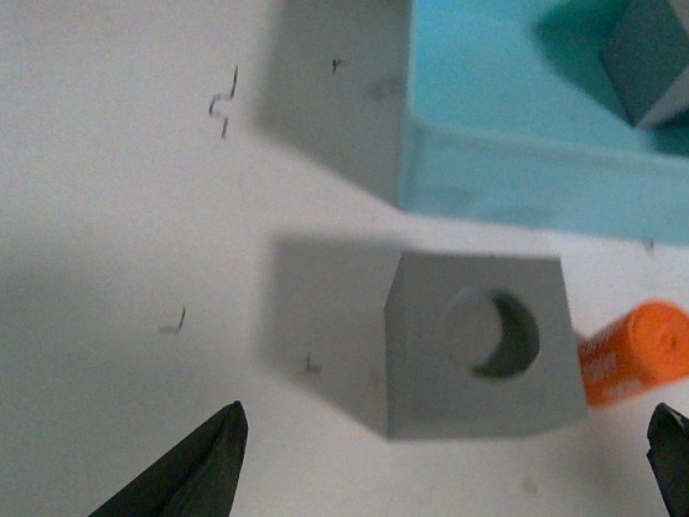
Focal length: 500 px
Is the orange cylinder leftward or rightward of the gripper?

right

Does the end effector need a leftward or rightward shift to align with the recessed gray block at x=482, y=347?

right

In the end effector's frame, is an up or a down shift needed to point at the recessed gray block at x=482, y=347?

down

